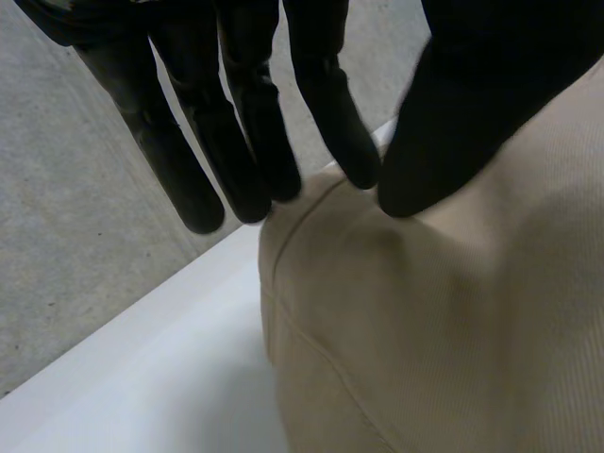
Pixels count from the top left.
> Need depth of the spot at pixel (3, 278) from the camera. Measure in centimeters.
36.0 cm
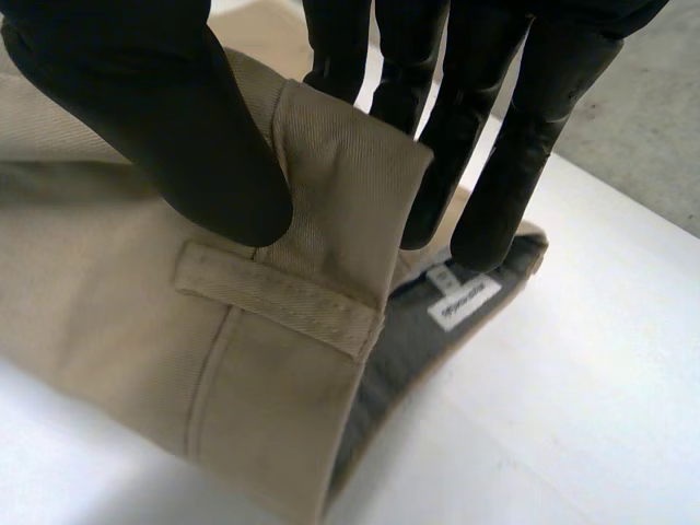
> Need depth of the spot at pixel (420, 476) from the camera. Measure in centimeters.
17.2 cm
